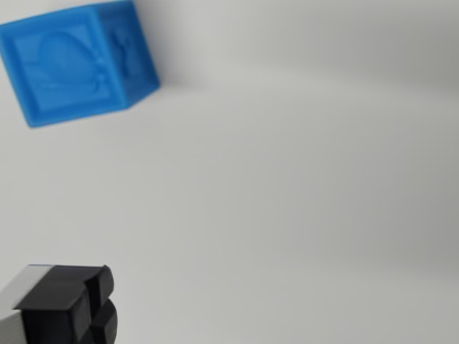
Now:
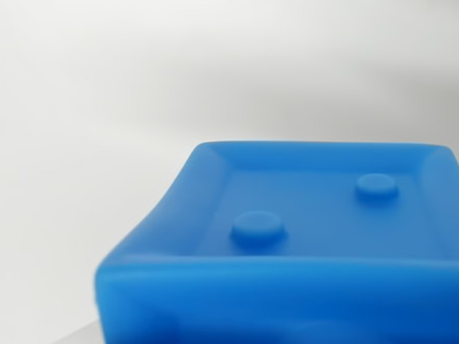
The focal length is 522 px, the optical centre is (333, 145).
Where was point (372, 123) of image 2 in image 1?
[214, 84]
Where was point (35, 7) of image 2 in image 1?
out of view
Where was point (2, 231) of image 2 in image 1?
out of view
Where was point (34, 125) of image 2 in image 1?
out of view
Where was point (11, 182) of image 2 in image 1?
out of view
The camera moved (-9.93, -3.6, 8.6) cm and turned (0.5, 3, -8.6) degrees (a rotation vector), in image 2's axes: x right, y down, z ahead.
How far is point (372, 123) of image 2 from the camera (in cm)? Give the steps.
Same point in image 1: (214, 84)
Lens distortion: small
With the camera's turn undone = (214, 84) rotated by (-0.5, -3, 8.6) degrees = (195, 68)
Shift in x = 195 − 372 = -177 px
Pixels from centre = 195 − 333 = -138 px
Depth = (focal length × move right − pixels from centre × move ahead) ÷ shift = (522 × (-9.93) − (-138) × 8.6) ÷ (-177) = (-5183.46 − (-1186.8)) ÷ (-177) = -3996.66 ÷ (-177) = 22.6 cm
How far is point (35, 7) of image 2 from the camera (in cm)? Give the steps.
Same point in image 1: out of view, so can't triangulate
Depth ≈ 21.6 cm
